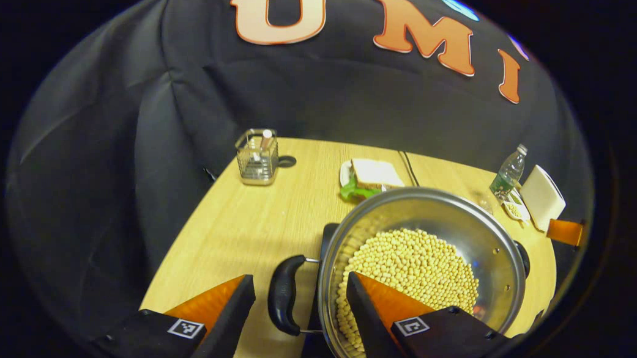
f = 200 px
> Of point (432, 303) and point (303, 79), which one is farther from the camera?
point (303, 79)
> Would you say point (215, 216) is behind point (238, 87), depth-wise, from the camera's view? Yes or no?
No
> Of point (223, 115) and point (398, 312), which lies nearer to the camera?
point (398, 312)
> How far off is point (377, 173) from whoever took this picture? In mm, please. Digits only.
411
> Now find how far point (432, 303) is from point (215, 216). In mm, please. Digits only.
394
